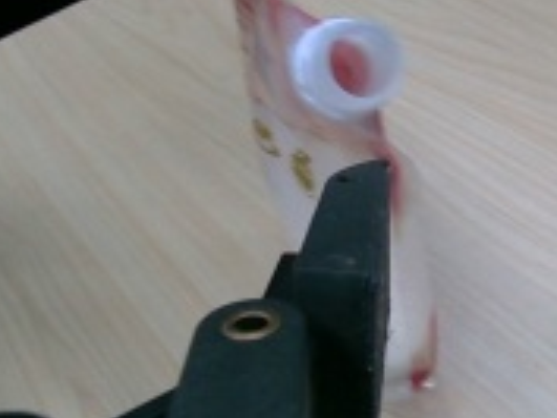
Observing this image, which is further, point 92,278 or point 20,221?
point 20,221

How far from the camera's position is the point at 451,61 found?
0.419 meters

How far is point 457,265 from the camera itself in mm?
324

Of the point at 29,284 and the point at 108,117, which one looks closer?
the point at 29,284

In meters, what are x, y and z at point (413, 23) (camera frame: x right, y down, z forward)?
(0.092, -0.126, 0.452)

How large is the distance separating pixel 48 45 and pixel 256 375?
19.92 inches

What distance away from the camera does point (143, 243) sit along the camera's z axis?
38.2cm

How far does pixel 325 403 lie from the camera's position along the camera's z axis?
0.077 m

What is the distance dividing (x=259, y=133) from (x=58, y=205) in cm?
21.7

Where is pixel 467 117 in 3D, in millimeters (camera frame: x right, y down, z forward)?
(110, -53, 384)

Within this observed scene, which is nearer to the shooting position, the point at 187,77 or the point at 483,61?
the point at 483,61

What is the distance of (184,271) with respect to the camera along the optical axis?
14.28 inches

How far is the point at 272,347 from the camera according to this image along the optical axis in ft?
0.220

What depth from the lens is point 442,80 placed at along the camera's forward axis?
1.343 feet

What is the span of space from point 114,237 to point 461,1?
272 mm

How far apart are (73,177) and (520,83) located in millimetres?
269

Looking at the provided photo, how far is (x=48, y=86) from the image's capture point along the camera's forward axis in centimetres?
49.2

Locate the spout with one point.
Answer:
[344,61]
